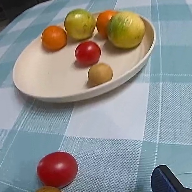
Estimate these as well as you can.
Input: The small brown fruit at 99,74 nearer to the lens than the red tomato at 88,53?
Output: yep
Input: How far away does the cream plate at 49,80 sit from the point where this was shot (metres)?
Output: approximately 0.265 m
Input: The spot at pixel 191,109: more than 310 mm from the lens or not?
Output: nope
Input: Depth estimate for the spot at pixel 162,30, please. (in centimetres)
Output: approximately 28.7 cm
